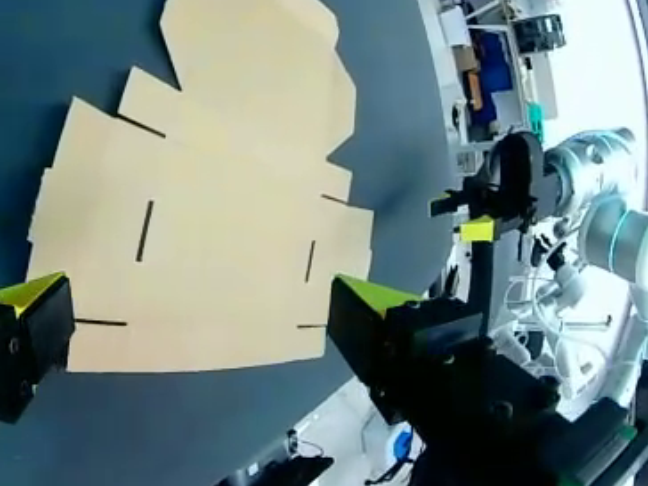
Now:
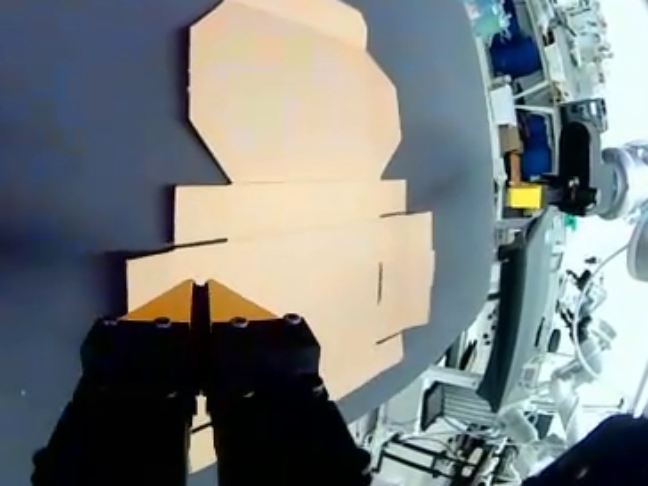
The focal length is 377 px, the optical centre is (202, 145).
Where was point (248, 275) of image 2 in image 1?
[189, 319]
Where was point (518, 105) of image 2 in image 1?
[471, 25]
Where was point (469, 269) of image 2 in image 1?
[426, 229]
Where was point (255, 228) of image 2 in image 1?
[187, 279]
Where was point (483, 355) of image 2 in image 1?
[466, 276]
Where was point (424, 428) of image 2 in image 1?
hidden
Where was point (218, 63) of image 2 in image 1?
[121, 136]
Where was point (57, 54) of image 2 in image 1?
out of view
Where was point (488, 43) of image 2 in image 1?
out of view
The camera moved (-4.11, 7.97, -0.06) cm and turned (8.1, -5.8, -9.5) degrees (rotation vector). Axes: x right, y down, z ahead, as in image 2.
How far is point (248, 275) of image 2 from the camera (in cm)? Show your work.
Match in image 1: (189, 319)
Lens distortion: too large to triangulate
Depth by eye ≈ 24.9 cm
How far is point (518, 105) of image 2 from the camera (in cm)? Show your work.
Match in image 1: (471, 25)
Lens distortion: too large to triangulate
Depth by eye ≈ 298.5 cm
